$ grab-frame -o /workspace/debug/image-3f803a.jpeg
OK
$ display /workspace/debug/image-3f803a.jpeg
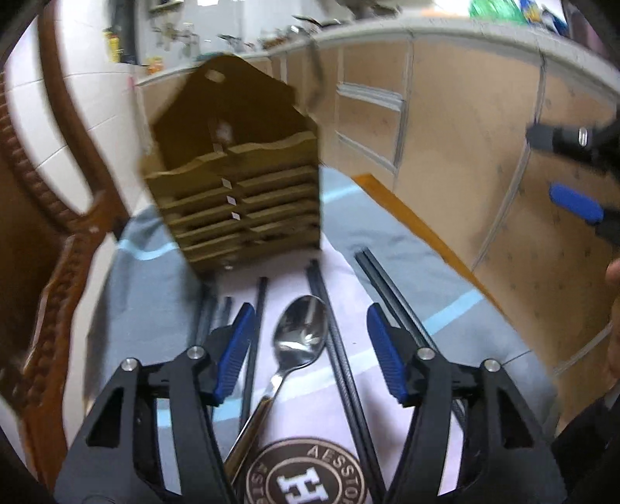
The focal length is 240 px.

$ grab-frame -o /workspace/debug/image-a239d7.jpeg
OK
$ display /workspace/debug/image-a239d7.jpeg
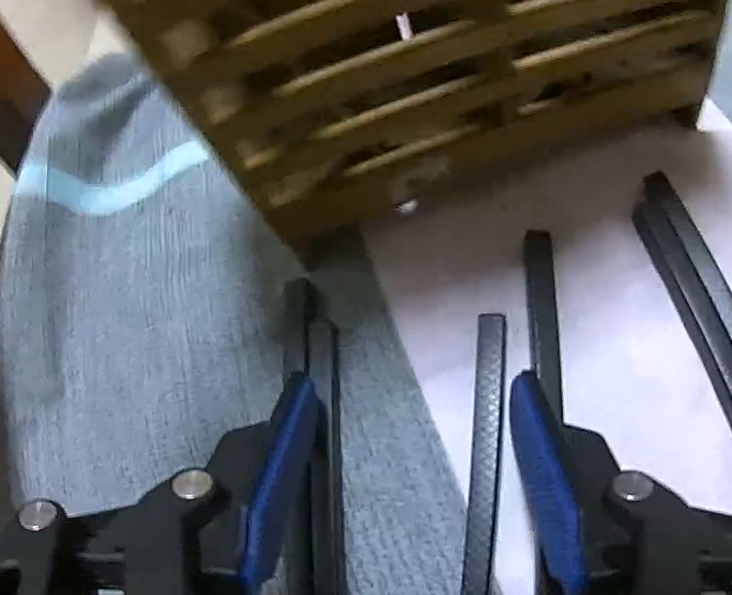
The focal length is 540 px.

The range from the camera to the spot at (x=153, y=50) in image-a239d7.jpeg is 3.2 inches.
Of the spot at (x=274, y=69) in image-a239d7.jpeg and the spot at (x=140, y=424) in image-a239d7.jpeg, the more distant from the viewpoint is the spot at (x=140, y=424) in image-a239d7.jpeg.
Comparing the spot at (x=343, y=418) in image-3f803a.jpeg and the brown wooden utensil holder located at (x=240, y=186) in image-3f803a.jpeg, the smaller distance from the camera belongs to the spot at (x=343, y=418) in image-3f803a.jpeg.
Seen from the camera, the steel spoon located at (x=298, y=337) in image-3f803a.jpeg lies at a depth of 7.0 inches.
